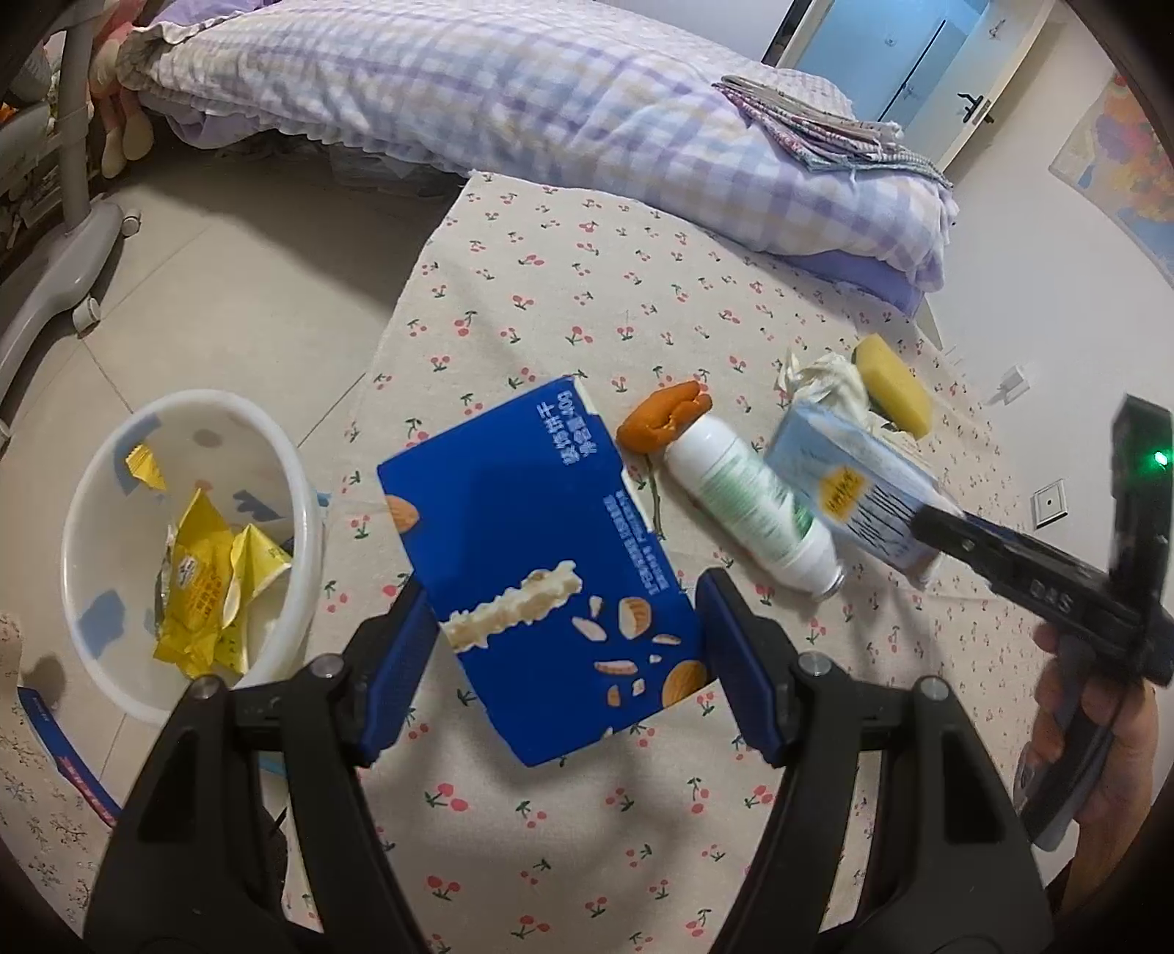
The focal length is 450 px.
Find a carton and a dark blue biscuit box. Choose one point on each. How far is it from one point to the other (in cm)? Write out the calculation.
Carton: pixel (859, 492), depth ≈ 19.6 cm
Dark blue biscuit box: pixel (544, 588), depth ≈ 10.4 cm
Offset in the image plane ≈ 15.4 cm
Depth offset = 19.6 − 10.4 = 9.2 cm
Total distance = √(offset in the image plane² + depth offset²) = √(15.4² + 9.2²) = 17.9 cm
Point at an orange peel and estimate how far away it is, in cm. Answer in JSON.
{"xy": [665, 419], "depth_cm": 23.1}
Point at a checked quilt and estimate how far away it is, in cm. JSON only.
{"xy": [514, 96], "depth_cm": 36.4}
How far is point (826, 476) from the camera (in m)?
0.20
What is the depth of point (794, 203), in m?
0.31
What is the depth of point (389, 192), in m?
0.75
